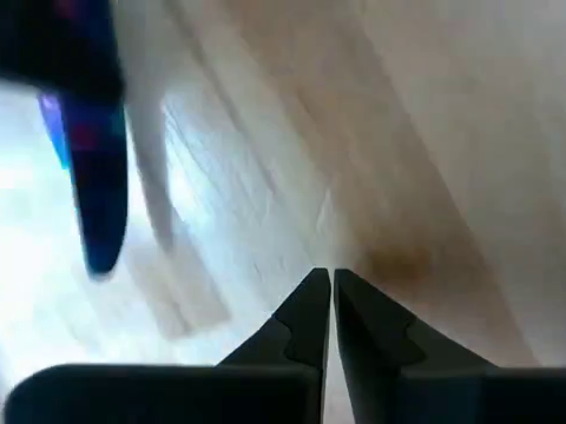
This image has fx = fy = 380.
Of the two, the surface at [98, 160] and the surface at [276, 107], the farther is the surface at [98, 160].
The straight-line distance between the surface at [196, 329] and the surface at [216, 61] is 10.3 centimeters.
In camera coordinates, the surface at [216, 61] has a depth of 12.0 centimeters.
